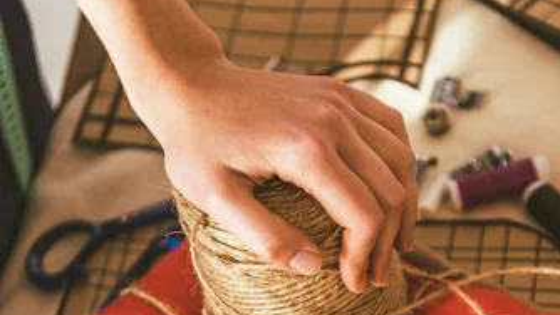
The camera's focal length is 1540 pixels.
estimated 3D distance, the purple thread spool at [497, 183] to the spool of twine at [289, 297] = 24.2 centimeters.
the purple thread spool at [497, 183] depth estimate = 93.3 centimeters.
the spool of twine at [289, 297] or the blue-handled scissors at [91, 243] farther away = The blue-handled scissors.
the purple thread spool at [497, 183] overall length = 6.2 centimeters.
